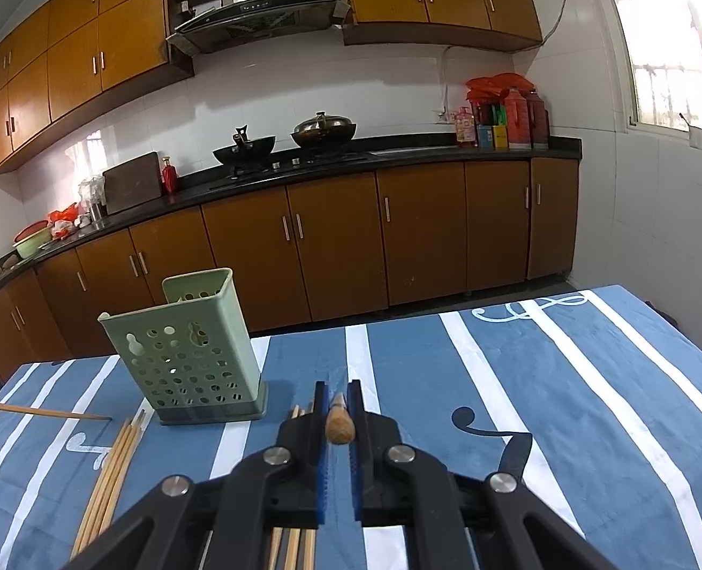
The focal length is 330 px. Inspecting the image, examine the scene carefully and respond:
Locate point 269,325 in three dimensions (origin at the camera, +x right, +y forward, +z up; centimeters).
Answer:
(-40.2, 157.6, -19.7)

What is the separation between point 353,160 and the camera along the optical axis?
1417mm

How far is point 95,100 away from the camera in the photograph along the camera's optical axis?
116.2cm

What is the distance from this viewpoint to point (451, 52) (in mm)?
1634

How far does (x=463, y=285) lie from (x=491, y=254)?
21.8 centimetres

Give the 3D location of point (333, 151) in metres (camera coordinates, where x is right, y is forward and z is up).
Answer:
(-0.080, 1.550, 0.667)

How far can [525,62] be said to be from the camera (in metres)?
1.558

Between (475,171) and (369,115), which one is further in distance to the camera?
(369,115)

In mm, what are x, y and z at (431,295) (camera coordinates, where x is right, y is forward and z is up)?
(410, 1636, -48)

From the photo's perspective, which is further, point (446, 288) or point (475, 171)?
point (446, 288)

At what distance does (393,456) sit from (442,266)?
61.95 inches

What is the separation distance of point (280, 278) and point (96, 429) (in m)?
1.212

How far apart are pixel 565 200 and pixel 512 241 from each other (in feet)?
1.424

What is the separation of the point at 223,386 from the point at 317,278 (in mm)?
1229

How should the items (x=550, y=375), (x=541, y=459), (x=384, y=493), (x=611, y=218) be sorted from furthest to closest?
(x=611, y=218) → (x=550, y=375) → (x=541, y=459) → (x=384, y=493)

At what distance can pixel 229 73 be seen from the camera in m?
1.538

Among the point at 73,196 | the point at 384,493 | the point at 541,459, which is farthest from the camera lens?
the point at 73,196

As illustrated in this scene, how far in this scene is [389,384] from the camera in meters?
0.339

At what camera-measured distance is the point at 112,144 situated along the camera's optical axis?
1.555m

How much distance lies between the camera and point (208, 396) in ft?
0.959

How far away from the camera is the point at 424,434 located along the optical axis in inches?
10.62

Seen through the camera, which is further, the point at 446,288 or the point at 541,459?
the point at 446,288

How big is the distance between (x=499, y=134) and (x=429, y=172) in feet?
2.336
